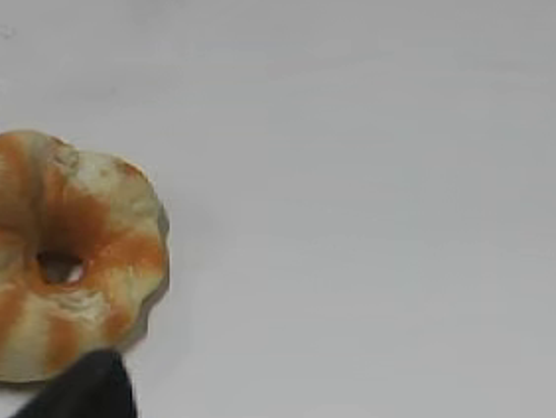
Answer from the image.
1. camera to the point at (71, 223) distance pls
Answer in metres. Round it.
The depth is 0.41 m.
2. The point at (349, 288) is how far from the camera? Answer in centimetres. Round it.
The camera is 41 cm from the point at (349, 288).
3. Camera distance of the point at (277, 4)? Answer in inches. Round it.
Maybe 21 in.
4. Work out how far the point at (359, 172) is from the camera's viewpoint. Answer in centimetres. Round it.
Depth: 45 cm.
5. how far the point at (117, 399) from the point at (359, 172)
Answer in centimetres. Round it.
Roughly 34 cm.
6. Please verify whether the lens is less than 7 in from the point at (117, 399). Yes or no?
yes
